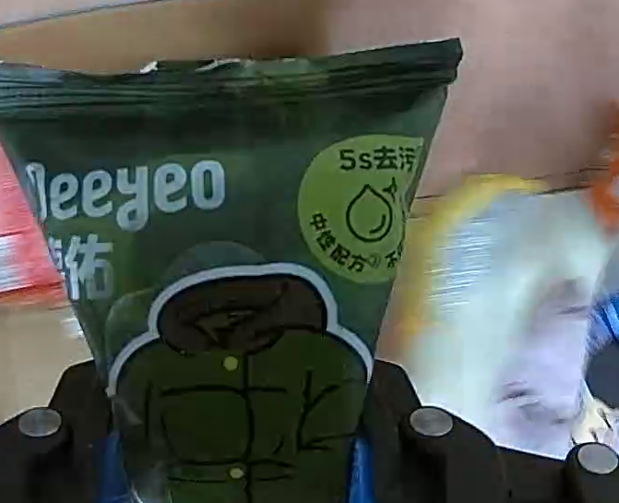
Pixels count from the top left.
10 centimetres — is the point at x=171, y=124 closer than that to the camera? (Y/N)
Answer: Y
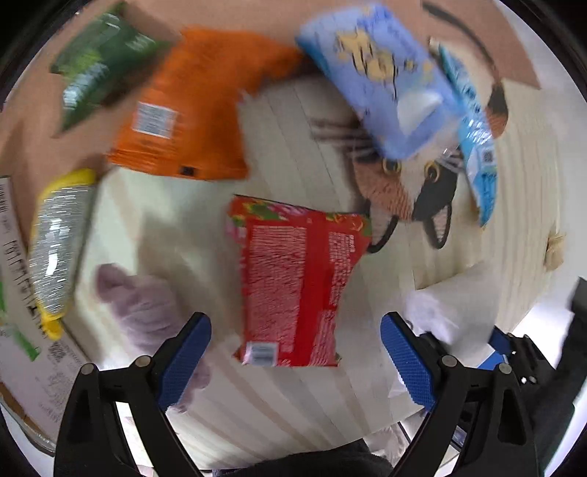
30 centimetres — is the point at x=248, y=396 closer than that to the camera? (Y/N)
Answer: Y
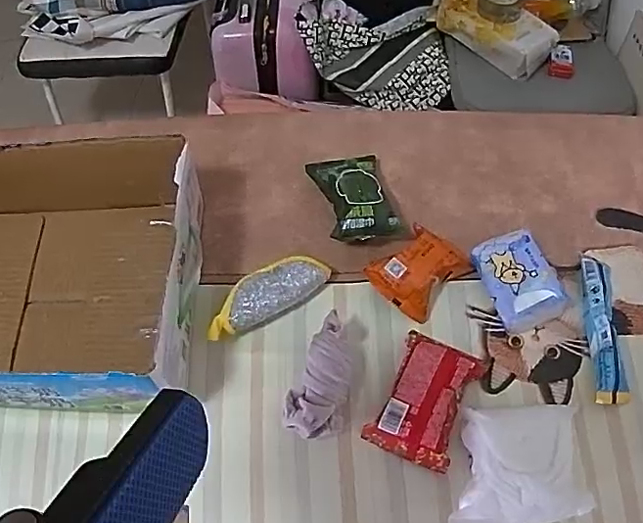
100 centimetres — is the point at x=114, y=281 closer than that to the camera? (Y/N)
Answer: Y
